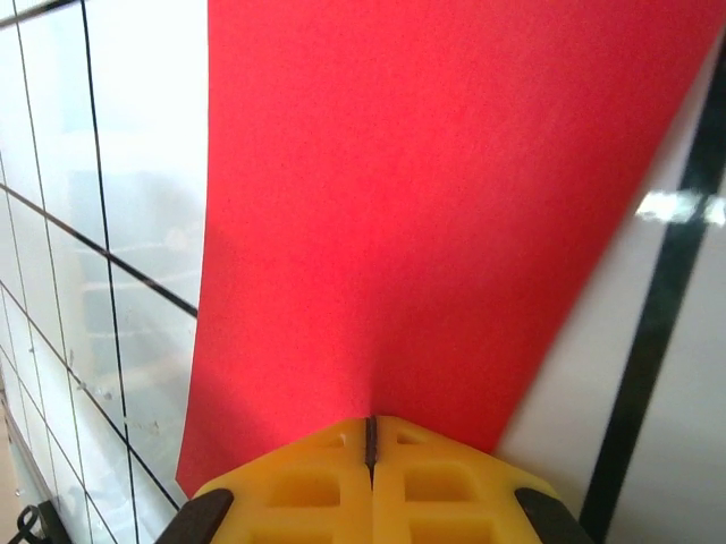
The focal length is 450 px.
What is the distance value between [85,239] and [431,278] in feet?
0.66

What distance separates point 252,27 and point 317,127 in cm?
2.8

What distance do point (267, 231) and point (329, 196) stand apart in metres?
0.02

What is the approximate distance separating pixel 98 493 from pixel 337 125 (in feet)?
1.06

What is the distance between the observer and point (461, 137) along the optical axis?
66 mm

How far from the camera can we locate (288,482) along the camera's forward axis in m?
0.07

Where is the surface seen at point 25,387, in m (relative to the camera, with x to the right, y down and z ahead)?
(-0.326, 0.107, 0.428)

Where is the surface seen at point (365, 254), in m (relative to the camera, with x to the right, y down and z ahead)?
(0.001, -0.004, 0.084)

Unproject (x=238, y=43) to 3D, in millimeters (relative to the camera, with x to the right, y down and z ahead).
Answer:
(-27, -51, 97)

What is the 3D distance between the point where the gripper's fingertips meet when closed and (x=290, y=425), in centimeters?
3.1

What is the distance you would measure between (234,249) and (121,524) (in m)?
0.24

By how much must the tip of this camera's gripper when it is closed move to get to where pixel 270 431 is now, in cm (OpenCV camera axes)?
(-2.8, 0.8, 3.1)

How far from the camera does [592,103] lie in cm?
5.4

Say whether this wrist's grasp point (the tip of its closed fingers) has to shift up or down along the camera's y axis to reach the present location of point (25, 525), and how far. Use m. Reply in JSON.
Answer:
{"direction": "down", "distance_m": 0.214}

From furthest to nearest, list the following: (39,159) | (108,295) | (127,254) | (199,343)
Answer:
1. (39,159)
2. (108,295)
3. (127,254)
4. (199,343)

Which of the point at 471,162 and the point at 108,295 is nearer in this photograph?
the point at 471,162

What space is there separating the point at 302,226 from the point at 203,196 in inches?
1.90

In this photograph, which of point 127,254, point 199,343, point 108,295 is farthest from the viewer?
point 108,295

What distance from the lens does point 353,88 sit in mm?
78

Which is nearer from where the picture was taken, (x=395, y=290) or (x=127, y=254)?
(x=395, y=290)

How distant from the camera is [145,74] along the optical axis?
0.459 ft

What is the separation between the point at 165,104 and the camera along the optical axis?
0.13 m

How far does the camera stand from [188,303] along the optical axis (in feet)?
0.48

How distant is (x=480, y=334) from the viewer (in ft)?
0.24

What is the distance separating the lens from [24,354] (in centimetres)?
39.7

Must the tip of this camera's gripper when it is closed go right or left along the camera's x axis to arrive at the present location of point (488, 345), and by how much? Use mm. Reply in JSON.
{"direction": "right", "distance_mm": 18}

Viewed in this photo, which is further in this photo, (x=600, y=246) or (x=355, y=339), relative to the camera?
(x=355, y=339)
